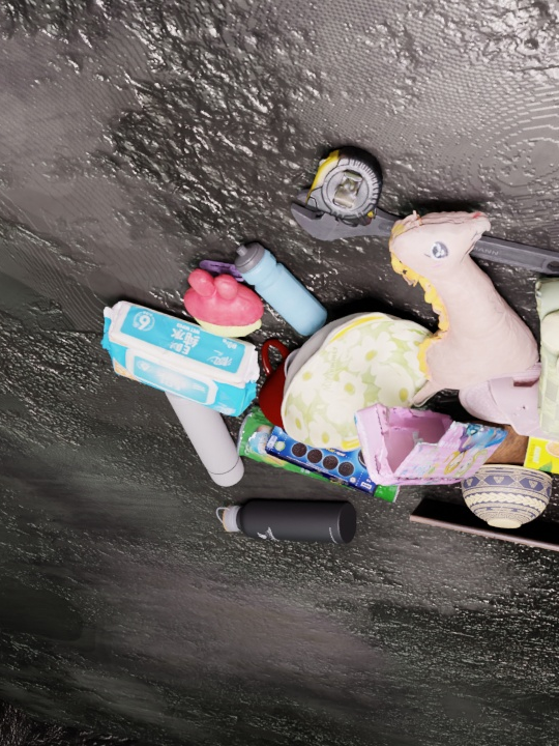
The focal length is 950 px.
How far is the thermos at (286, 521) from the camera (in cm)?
146.3
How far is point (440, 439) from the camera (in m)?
1.010
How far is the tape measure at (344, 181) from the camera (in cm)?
86.8
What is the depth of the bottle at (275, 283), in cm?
102.7
